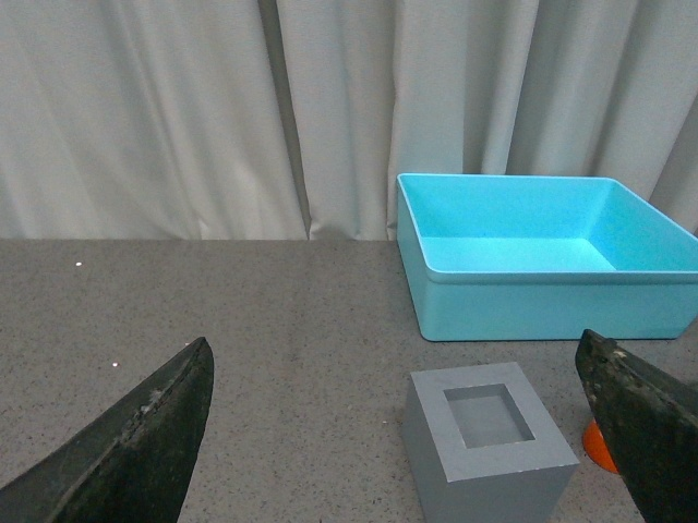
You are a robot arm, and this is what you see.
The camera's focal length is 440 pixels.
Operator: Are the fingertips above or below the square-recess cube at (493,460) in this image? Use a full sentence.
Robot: The fingertips appear above the square-recess cube at (493,460) in the image.
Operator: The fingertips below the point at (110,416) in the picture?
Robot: No.
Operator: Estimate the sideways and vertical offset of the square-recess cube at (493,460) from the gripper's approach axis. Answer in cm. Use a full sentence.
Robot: Move the gripper 8.4 centimetres to the right and 18.2 centimetres down.
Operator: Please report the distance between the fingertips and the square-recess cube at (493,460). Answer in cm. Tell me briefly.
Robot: Something like 22.5 centimetres.
